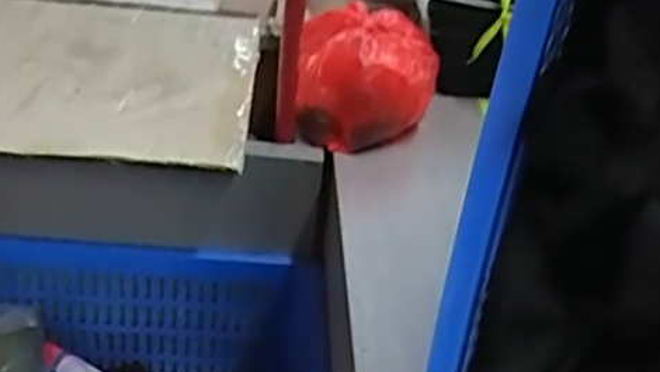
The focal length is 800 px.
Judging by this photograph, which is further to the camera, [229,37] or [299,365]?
[229,37]

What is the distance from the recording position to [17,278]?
0.96 meters

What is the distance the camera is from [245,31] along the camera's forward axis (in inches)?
45.90

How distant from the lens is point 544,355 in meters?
0.51

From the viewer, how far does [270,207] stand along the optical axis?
3.039 ft

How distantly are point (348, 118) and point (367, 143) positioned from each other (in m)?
0.05

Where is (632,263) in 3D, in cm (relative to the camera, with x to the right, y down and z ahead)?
(17.6, 4.5, 46.6)

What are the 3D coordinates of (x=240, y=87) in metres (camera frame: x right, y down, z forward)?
(-0.113, -0.124, 1.017)

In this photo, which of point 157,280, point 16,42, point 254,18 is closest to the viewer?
point 157,280

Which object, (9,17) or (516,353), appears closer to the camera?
(516,353)

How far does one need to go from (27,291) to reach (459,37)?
24.58 inches

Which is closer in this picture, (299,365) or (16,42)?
(299,365)

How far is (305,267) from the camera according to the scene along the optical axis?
94.6cm

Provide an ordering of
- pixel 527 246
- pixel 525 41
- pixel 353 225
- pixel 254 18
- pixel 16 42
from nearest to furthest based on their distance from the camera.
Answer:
1. pixel 525 41
2. pixel 527 246
3. pixel 353 225
4. pixel 16 42
5. pixel 254 18

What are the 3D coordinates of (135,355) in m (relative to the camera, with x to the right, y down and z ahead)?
(-0.245, 0.214, 1.010)

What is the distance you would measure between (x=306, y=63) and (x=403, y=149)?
0.15 metres

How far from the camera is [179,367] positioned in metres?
1.01

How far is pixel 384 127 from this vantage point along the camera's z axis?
936mm

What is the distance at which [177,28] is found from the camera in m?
1.11

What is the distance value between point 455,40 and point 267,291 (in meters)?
0.41

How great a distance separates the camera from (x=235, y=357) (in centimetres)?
102.1

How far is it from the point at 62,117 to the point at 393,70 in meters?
0.37

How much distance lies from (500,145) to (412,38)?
1.813 feet
